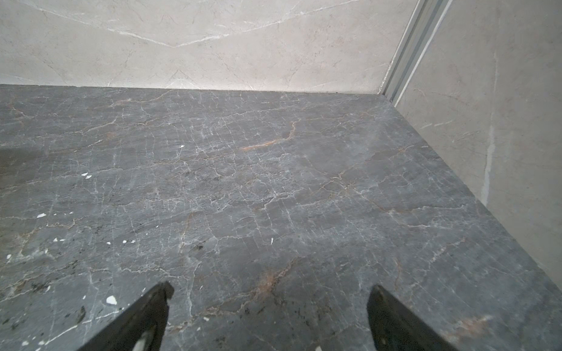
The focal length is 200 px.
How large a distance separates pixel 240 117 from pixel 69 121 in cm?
25.0

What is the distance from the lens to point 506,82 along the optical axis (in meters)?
0.275

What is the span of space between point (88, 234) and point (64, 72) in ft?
1.166

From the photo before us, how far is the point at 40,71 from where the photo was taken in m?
0.345

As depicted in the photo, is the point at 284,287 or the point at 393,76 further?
the point at 393,76

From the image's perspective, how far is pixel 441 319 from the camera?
6.65 inches

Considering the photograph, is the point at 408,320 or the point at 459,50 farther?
the point at 459,50

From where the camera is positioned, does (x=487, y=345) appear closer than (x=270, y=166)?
Yes

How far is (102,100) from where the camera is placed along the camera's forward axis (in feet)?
1.094

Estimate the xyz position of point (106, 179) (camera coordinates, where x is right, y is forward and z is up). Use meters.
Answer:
(-0.201, 0.224, -0.004)

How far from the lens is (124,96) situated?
34.8 cm

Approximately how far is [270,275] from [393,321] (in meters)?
0.116

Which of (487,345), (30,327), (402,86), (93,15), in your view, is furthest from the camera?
(402,86)

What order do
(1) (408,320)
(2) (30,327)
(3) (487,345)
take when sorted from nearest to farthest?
(1) (408,320), (2) (30,327), (3) (487,345)

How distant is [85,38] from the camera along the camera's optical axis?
12.95 inches

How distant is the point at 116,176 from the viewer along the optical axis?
228 mm

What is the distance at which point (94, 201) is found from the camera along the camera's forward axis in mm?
204

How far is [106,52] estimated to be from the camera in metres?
0.344

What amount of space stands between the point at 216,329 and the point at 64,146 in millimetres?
292

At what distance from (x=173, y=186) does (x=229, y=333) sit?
0.499 feet

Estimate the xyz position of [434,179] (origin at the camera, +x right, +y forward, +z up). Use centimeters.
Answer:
(20.1, 27.9, -0.6)

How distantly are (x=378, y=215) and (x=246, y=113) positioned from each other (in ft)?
0.805

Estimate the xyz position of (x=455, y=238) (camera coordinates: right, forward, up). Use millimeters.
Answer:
(180, 221, -62)
